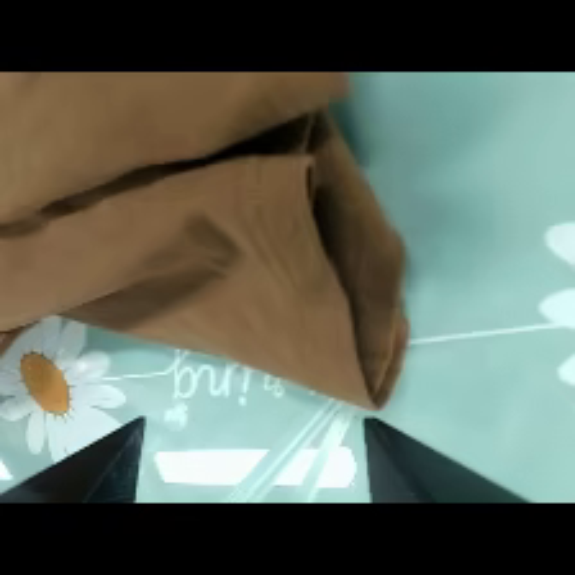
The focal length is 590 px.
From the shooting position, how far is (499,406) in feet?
0.672

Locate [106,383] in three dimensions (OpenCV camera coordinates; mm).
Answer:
(-77, 34, 315)

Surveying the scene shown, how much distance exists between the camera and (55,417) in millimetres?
352

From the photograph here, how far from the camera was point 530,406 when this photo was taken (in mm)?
199

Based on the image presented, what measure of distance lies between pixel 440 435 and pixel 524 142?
108mm

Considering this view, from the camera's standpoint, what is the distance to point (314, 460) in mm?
259

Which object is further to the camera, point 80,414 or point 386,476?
point 80,414

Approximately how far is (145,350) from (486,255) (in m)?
0.165

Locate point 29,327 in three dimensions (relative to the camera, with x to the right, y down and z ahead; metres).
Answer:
(-0.122, 0.004, 0.327)

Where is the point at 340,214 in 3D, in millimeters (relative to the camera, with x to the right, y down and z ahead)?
(31, -36, 202)

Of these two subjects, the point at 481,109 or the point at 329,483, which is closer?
the point at 481,109

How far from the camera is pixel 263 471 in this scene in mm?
278

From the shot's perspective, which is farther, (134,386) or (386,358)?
(134,386)

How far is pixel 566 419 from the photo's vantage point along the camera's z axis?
7.66 inches

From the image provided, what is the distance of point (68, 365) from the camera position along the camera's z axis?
1.068 feet

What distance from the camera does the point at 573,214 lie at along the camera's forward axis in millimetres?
170

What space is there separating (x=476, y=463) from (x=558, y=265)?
0.082 m

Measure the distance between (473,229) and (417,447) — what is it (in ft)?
0.237

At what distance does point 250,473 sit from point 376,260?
132 millimetres

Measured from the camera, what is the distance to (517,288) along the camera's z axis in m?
0.187

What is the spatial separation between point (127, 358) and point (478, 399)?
16.9cm
